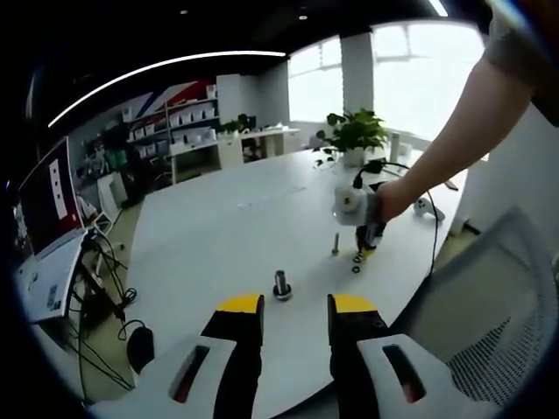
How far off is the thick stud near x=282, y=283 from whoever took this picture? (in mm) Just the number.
310
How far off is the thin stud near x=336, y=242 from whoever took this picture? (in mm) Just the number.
408
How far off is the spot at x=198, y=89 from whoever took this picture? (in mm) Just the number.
4489
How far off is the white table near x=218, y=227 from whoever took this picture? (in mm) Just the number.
567
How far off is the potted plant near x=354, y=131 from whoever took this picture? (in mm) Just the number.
901
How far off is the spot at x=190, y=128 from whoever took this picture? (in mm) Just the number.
4729
